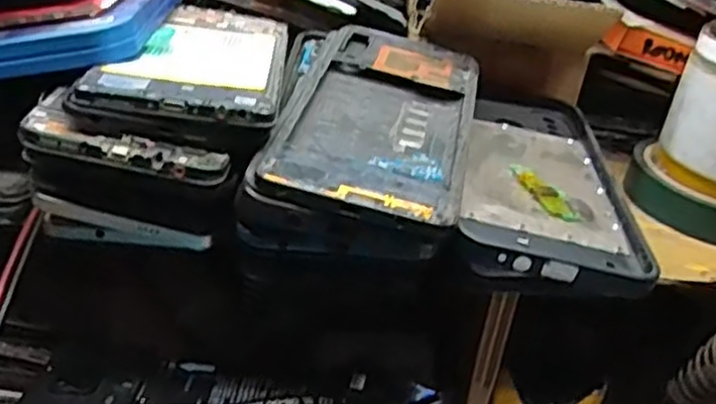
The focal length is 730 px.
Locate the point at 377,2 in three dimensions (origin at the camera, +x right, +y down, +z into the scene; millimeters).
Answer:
(10, -106, 390)

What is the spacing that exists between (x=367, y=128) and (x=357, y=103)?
21mm

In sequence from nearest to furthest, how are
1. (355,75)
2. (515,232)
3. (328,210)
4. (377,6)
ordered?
(328,210) < (515,232) < (355,75) < (377,6)

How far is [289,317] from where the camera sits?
0.395m

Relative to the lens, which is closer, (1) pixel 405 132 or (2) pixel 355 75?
(1) pixel 405 132

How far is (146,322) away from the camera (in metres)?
0.395

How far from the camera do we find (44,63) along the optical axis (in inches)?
11.25

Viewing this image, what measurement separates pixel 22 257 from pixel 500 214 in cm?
19.6

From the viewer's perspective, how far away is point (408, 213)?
25.0cm

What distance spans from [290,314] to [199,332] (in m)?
0.049

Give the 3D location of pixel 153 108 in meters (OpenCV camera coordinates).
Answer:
(-0.073, -0.033, 0.261)

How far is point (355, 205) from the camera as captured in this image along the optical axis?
0.823ft

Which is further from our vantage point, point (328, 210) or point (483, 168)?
point (483, 168)

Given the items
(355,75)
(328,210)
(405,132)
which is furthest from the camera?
(355,75)

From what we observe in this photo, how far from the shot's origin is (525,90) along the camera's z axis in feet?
1.360

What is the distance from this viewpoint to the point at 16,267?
29.8 cm

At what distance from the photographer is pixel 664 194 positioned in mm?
385

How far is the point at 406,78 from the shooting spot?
1.134 ft

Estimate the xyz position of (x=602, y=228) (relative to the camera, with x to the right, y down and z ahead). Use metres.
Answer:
(0.100, 0.011, 0.299)

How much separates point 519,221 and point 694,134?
13.6 centimetres

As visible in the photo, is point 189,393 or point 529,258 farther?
point 189,393

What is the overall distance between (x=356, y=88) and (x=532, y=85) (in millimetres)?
125

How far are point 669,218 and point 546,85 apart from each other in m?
0.098
